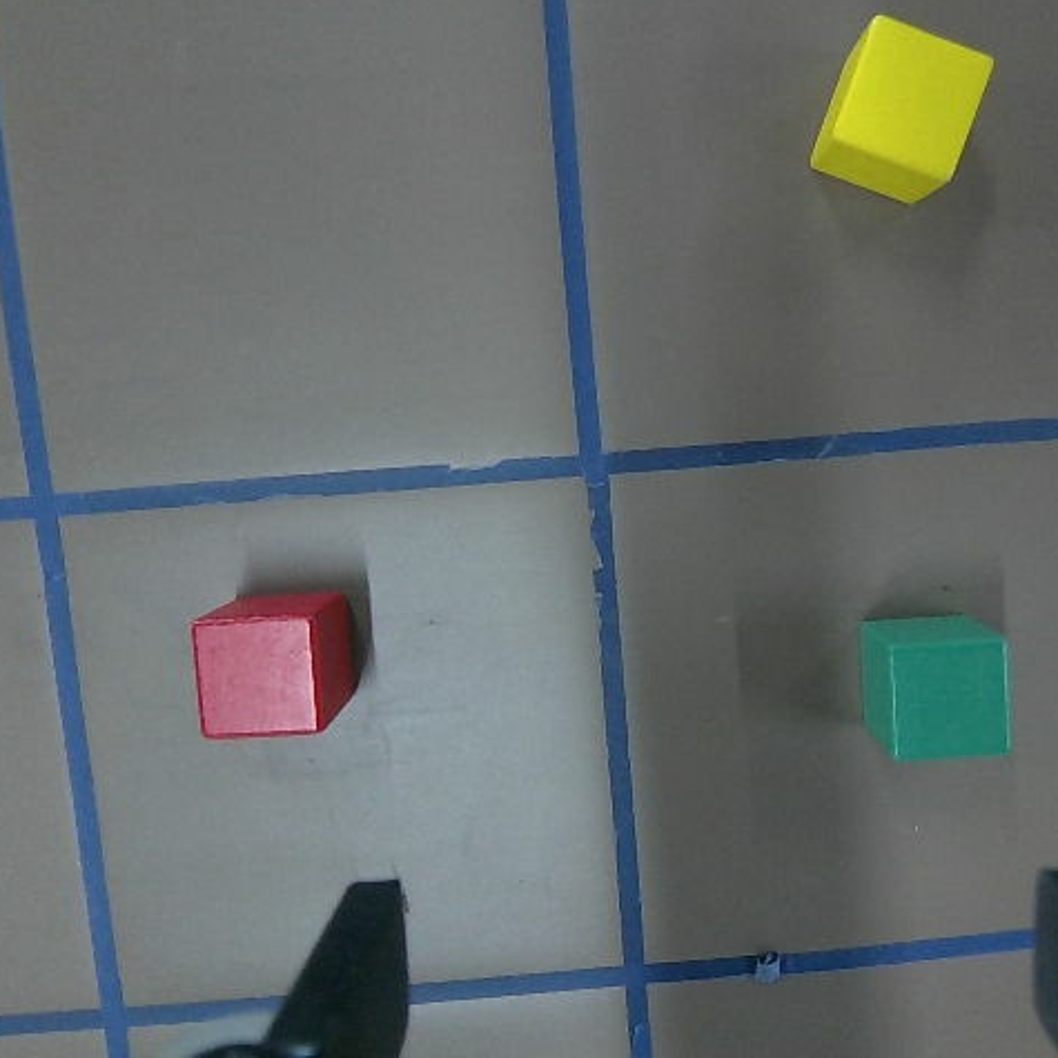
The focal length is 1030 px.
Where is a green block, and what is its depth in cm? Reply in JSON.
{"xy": [934, 669], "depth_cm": 40.5}
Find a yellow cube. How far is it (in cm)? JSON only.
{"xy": [905, 101], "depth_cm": 37.7}
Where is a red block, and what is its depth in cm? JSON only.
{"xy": [277, 673], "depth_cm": 38.8}
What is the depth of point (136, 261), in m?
0.419
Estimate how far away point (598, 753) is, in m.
0.455
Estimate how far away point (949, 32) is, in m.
0.414
